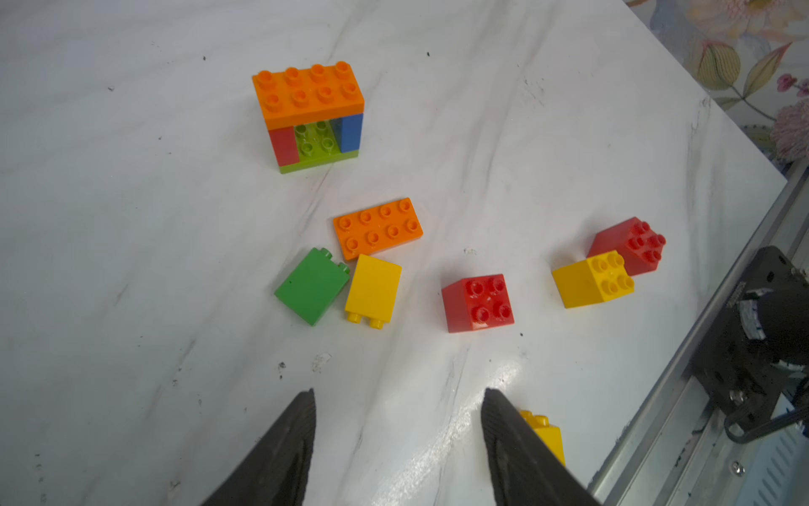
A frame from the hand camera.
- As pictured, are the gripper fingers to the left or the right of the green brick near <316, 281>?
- right
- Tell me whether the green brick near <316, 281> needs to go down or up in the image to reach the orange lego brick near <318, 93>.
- up
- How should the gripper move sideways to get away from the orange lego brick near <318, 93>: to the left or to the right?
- right
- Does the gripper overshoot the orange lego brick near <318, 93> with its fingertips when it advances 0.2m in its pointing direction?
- yes
